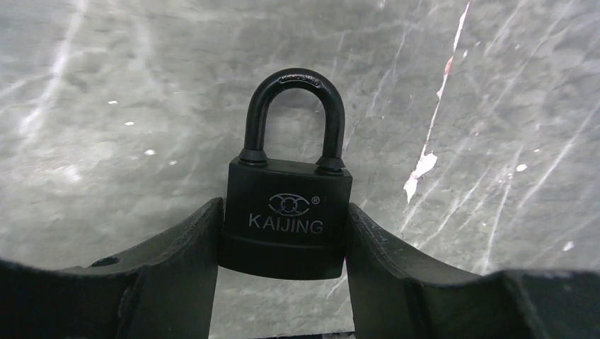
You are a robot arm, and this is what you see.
Question: From the camera's point of view, is pixel column 333, row 106 or pixel column 502, row 135 farther away?
Answer: I think pixel column 502, row 135.

Question: Depth reading at pixel column 428, row 147?
Answer: I'd say 7.2 in.

Question: I need to know which of pixel column 241, row 211 and pixel column 529, row 152 is farther from the camera.
Answer: Pixel column 529, row 152 is more distant.

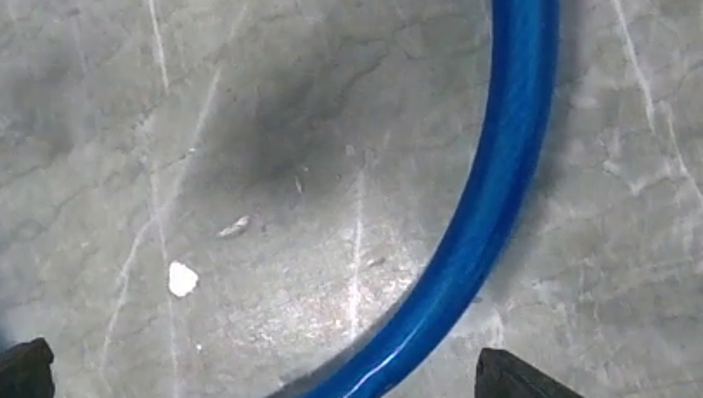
Question: From the camera's point of view, is pixel column 40, row 374 or pixel column 397, row 158 farther away?
Answer: I think pixel column 397, row 158.

Question: Depth reading at pixel column 695, row 237?
Answer: I'd say 6.1 in.

Question: I need to know which of pixel column 184, row 35 and pixel column 504, row 23 is farther from the camera.
Answer: Pixel column 184, row 35 is more distant.

